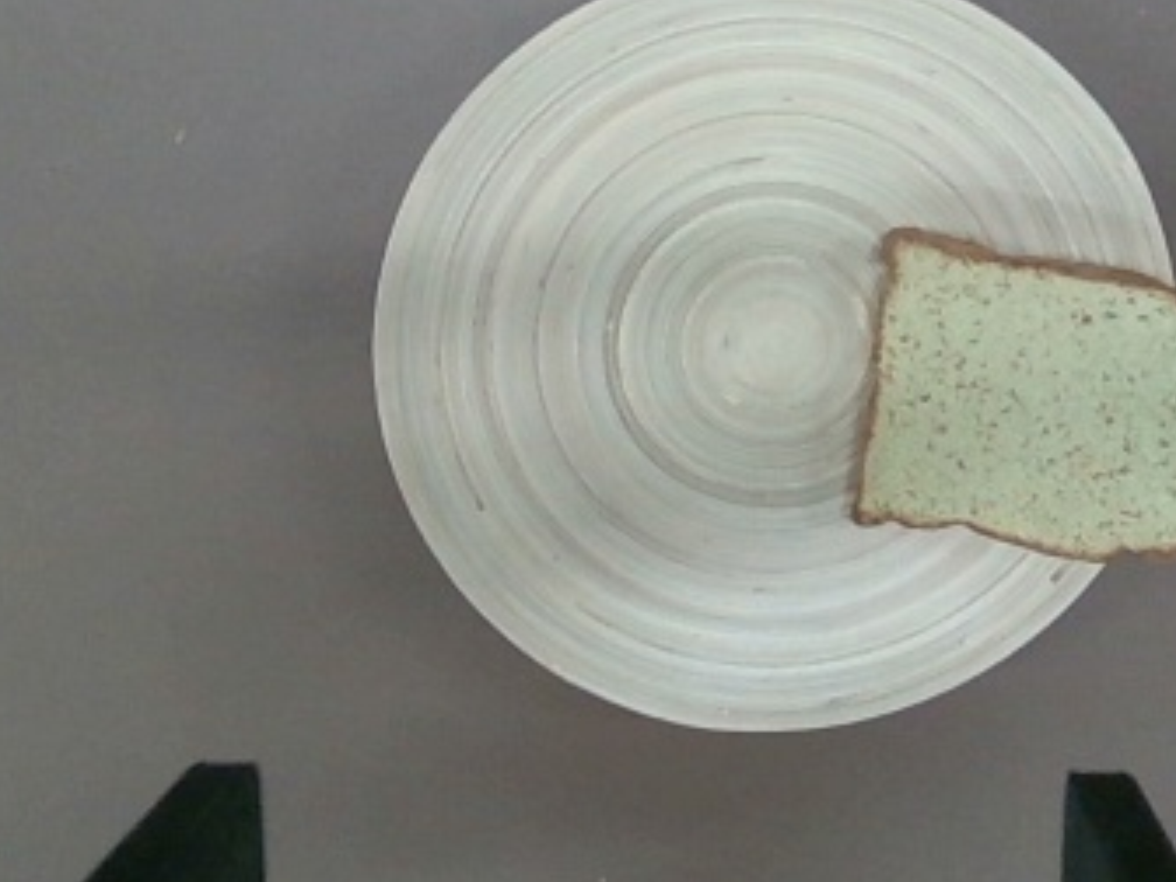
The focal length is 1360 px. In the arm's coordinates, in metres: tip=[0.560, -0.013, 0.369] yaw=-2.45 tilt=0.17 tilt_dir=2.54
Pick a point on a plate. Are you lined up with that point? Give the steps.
Plate: at (642, 225)
Spot straight below the gripper: (683, 212)
Gap right in the image: about -0.015 m
Gap up in the image: about -0.004 m
Image right, in the arm's axes = (cos(yaw), sin(yaw)) = (cos(-2.45), sin(-2.45)) = (-0.770, -0.638)
Image up, in the arm's axes = (-sin(yaw), cos(yaw)) = (0.638, -0.770)
Move = gap right * image right + gap up * image up = -0.015 * (-0.770, -0.638) + (-0.004) * (0.638, -0.770) = (0.009, 0.013) m
Target = tip + move = (0.560, -0.013) + (0.009, 0.013) = (0.569, 0.000) m
Length of the move = sqrt(0.009^2 + 0.013^2) = 0.016 m
Lined up (within 0.02 m)? 0.016 < 0.02, so yes
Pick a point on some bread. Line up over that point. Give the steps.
Bread: at (1062, 407)
Spot straight below the gripper: (683, 212)
Gap right in the image: about 0.138 m
Gap up in the image: about -0.069 m
Image right, in the arm's axes = (cos(yaw), sin(yaw)) = (cos(-2.45), sin(-2.45)) = (-0.770, -0.638)
Image up, in the arm's axes = (-sin(yaw), cos(yaw)) = (0.638, -0.770)
Move = gap right * image right + gap up * image up = 0.138 * (-0.770, -0.638) + (-0.069) * (0.638, -0.770) = (-0.150, -0.035) m
Target = tip + move = (0.560, -0.013) + (-0.150, -0.035) = (0.410, -0.048) m
Length of the move = sqrt((-0.150)^2 + (-0.035)^2) = 0.154 m
Lined up before the move (within 0.02 m)? 0.154 >= 0.02, so no
